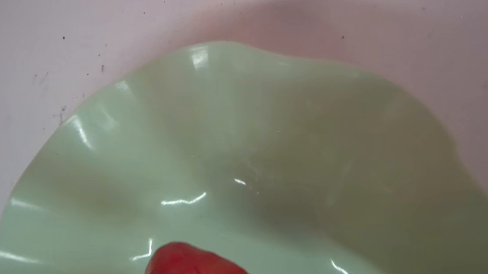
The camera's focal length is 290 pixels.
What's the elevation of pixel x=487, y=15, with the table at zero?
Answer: 0.000 metres
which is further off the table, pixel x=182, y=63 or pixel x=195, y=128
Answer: pixel x=182, y=63
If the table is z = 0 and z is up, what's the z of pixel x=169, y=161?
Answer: 0.021 metres
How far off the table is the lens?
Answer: 0.172 metres
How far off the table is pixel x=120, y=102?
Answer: 0.053 metres
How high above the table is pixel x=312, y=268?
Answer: 0.000 metres
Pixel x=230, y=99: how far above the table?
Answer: 0.044 metres
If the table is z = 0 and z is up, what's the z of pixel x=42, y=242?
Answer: 0.048 metres
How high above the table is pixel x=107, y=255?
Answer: 0.020 metres
